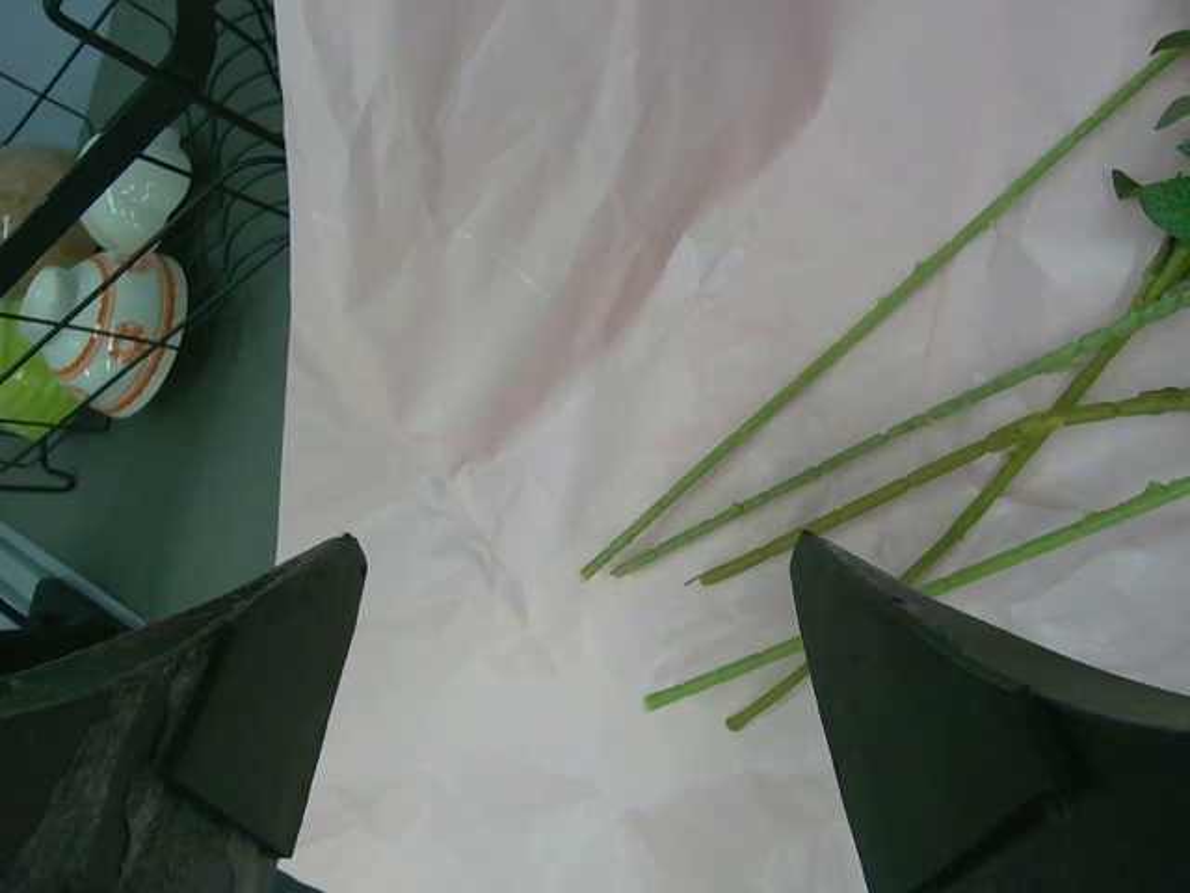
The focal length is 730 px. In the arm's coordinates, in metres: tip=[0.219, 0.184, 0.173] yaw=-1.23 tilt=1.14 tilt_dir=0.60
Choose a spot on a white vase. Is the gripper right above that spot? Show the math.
White vase: pixel (114, 333)
Spot straight below the gripper: (780, 576)
Offset right in the picture ≈ -0.340 m
Offset up in the picture ≈ 0.134 m
Picture right, in the arm's axes = (cos(yaw), sin(yaw)) = (cos(-1.23), sin(-1.23)) = (0.334, -0.942)
Picture up, in the arm's axes = (-sin(yaw), cos(yaw)) = (0.942, 0.334)
Move = offset right × picture right + offset up × picture up = -0.340 × (0.334, -0.942) + 0.134 × (0.942, 0.334) = (0.013, 0.365) m
New position = tip + move = (0.219, 0.184) + (0.013, 0.365) = (0.232, 0.549) m
Distance to move = √(0.013² + 0.365²) = 0.365 m
Lined up (within 0.02 m)? 0.365 ≥ 0.02, so no
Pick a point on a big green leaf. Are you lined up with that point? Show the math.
Big green leaf: pixel (1163, 199)
Spot straight below the gripper: (780, 576)
Offset right in the picture ≈ 0.128 m
Offset up in the picture ≈ 0.104 m
Picture right, in the arm's axes = (cos(yaw), sin(yaw)) = (cos(-1.23), sin(-1.23)) = (0.334, -0.942)
Picture up, in the arm's axes = (-sin(yaw), cos(yaw)) = (0.942, 0.334)
Move = offset right × picture right + offset up × picture up = 0.128 × (0.334, -0.942) + 0.104 × (0.942, 0.334) = (0.141, -0.086) m
New position = tip + move = (0.219, 0.184) + (0.141, -0.086) = (0.360, 0.098) m
Distance to move = √(0.141² + (-0.086)²) = 0.165 m
Lined up (within 0.02 m)? 0.165 ≥ 0.02, so no
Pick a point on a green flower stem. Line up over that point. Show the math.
Green flower stem: pixel (1138, 82)
Spot straight below the gripper: (780, 576)
Offset right in the picture ≈ 0.134 m
Offset up in the picture ≈ 0.162 m
Picture right, in the arm's axes = (cos(yaw), sin(yaw)) = (cos(-1.23), sin(-1.23)) = (0.334, -0.942)
Picture up, in the arm's axes = (-sin(yaw), cos(yaw)) = (0.942, 0.334)
Move = offset right × picture right + offset up × picture up = 0.134 × (0.334, -0.942) + 0.162 × (0.942, 0.334) = (0.197, -0.072) m
New position = tip + move = (0.219, 0.184) + (0.197, -0.072) = (0.416, 0.112) m
Distance to move = √(0.197² + (-0.072)²) = 0.210 m
Lined up to begin with (within 0.02 m)? 0.210 ≥ 0.02, so no
